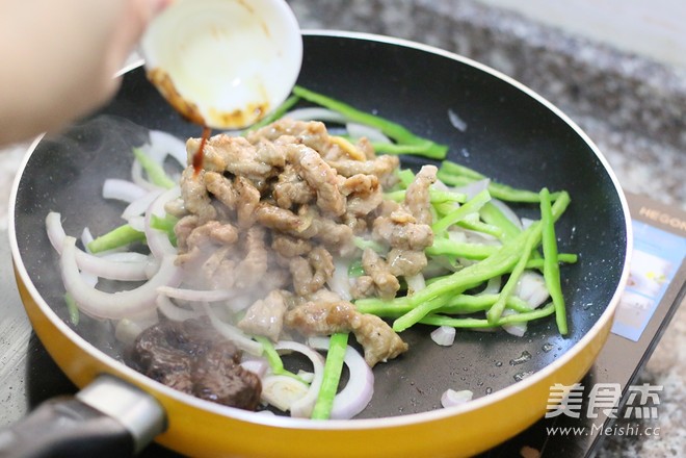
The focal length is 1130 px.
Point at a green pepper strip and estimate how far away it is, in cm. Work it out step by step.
Position in the image: (474, 271)
Edge pixels: (393, 327), (568, 204)
Size in pixels = √((568 − 393)² + (327 − 204)²) = 214 px
True size ≈ 9.2 cm
Depth = focal length × true size ÷ size in pixels = 1130 × 9.2 ÷ 214 = 48.6 cm
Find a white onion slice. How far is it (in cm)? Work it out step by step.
Position in the image: (113, 299)
Edge pixels: (63, 282), (180, 281)
Size in pixels = √((180 − 63)² + (282 − 281)²) = 117 px
True size ≈ 4.7 cm
Depth = focal length × true size ÷ size in pixels = 1130 × 4.7 ÷ 117 = 45.4 cm
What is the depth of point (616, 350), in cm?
47.6
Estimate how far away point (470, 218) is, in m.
0.514
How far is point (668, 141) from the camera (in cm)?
66.1
